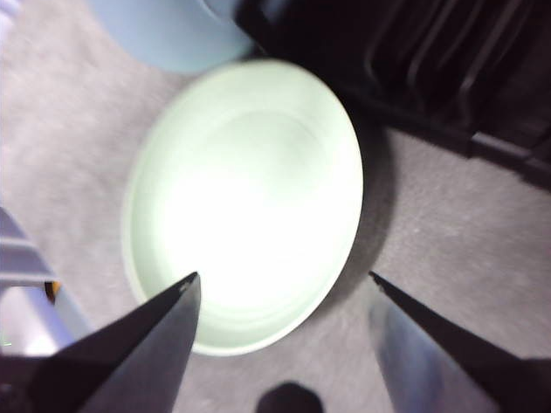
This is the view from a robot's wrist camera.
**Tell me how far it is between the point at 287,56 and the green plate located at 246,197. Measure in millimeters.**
109

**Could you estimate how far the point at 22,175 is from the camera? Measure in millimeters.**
496

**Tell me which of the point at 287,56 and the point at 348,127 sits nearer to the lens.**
point at 348,127

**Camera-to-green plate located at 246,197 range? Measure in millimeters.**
297

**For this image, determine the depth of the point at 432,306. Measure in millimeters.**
215

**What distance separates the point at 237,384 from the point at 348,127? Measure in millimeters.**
187

